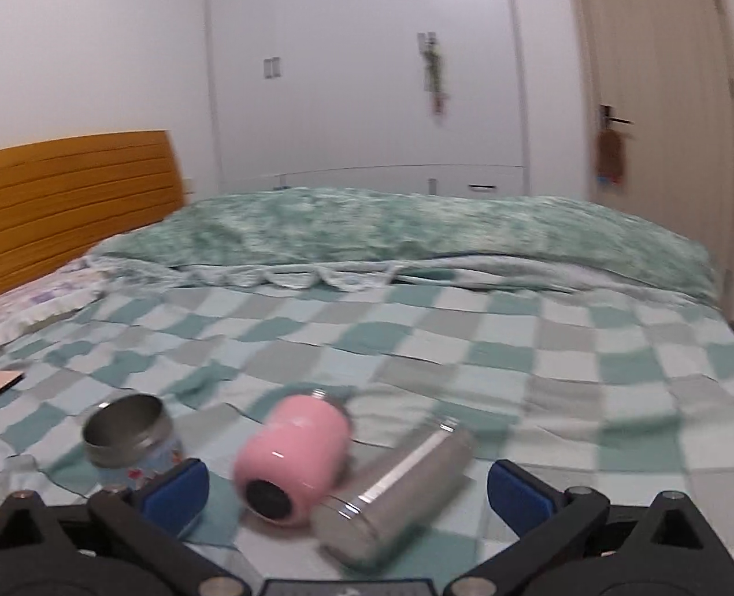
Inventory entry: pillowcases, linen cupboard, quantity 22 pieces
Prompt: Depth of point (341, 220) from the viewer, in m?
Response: 1.13

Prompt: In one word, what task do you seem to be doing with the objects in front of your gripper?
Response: Grasping

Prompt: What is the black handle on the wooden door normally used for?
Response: It is normally used for opening and closing the door.

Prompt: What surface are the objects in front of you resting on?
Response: They are resting on a bed covered with a green, grey and white checked sheet.

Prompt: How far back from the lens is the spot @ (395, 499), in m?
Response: 0.29

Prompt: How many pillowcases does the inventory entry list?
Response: The entry lists 22 pillowcases.

